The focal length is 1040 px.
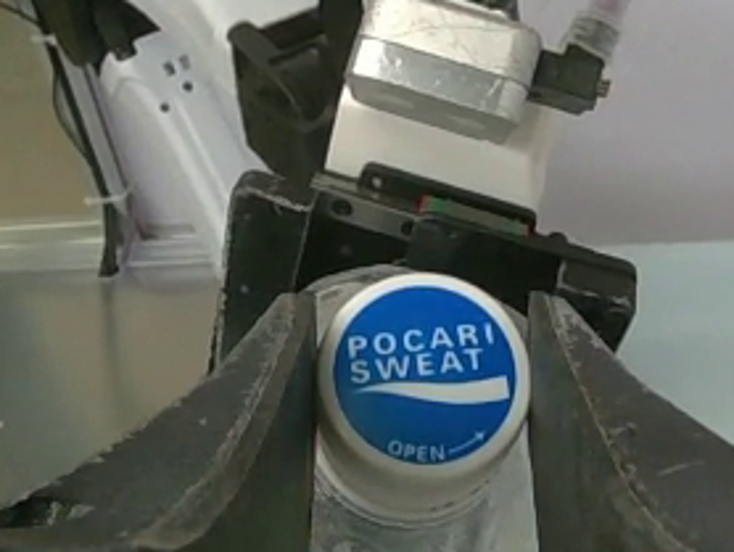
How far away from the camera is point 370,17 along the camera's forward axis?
255 mm

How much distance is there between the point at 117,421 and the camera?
2.644ft

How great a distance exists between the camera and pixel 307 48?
413mm

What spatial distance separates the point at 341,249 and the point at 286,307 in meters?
0.161

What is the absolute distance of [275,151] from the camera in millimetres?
409

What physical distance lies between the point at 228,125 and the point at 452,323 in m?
0.471

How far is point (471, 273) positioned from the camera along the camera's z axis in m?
0.290

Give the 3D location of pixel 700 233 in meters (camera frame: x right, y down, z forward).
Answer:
(0.307, -0.039, 0.930)

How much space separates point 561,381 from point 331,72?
0.301m

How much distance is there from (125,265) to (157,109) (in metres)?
0.387

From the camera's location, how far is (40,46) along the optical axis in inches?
34.55

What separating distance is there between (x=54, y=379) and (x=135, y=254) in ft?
0.528

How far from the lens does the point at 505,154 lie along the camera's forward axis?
282 mm

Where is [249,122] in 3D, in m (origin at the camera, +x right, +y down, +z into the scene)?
(-0.048, -0.064, 0.426)

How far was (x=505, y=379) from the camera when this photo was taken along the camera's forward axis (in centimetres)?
14.6

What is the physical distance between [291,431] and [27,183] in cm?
93.5

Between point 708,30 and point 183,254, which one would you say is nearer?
point 708,30

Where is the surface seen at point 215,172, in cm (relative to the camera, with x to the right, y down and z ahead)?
(-8.6, -6.0, 59.4)

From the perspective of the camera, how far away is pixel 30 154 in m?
0.966
